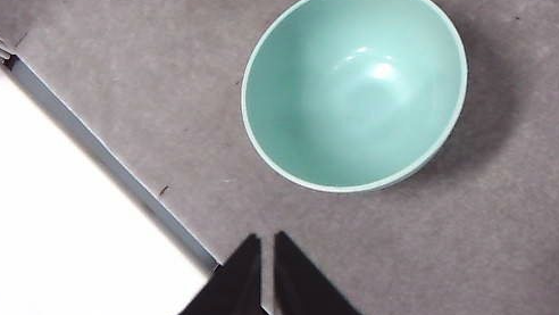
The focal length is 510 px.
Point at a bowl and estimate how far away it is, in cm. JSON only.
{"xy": [355, 80], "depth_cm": 32.4}
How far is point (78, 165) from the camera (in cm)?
39.5
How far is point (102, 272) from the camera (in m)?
0.354
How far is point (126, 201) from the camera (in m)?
0.368
